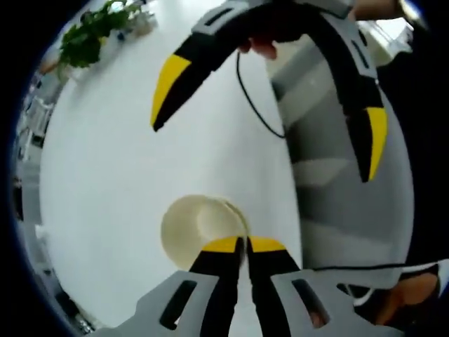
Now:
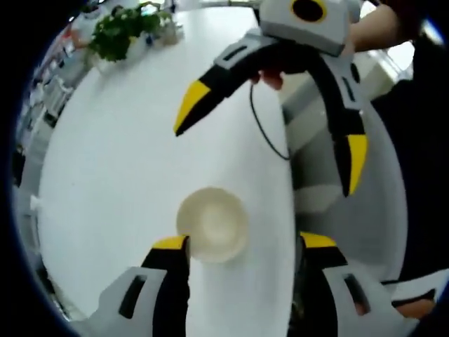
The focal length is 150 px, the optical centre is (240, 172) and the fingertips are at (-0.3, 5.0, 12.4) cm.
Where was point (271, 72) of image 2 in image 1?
[262, 40]
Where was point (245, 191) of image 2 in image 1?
[241, 178]
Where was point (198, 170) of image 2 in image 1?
[187, 163]
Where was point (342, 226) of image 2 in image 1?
[345, 200]
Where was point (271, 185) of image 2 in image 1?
[268, 168]
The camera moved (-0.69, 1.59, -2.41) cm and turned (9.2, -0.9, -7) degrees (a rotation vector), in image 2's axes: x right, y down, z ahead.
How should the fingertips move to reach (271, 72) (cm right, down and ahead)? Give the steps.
Match in image 1: (262, 40)
Lens distortion: too large to triangulate
Depth by eye ≈ 15.1 cm
Right of the camera ≈ 3.8 cm
Down from the camera ≈ -12.3 cm
Offset = (right, down, depth) - fingertips = (3.8, -12.3, 15.1) - (-0.3, 5.0, 12.4) = (4.1, -17.3, 2.7) cm
Would closing now pinch that exact spot? no
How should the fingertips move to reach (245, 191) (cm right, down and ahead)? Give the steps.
Match in image 1: (241, 178)
Lens distortion: small
Corrected for the turn = (241, 178) rotated by (-9.2, 0.9, 7) degrees = (241, 203)
Disparity in y = 203 - 191 = 12 px
Pixels from centre = 203 - 172 = 31 px
Depth = (focal length · move down - pixels from centre · move ahead) / disparity = (150 · 1.59 - 31 · (-2.41)) / 12 = (238.5 - (-74.71)) / 12 = 313.21 / 12 = 26.1 cm
Right of the camera ≈ 1.0 cm
Down from the camera ≈ 3.2 cm
Offset = (right, down, depth) - fingertips = (1.0, 3.2, 26.1) - (-0.3, 5.0, 12.4) = (1.3, -1.8, 13.7) cm
Would closing now pinch that exact spot? no
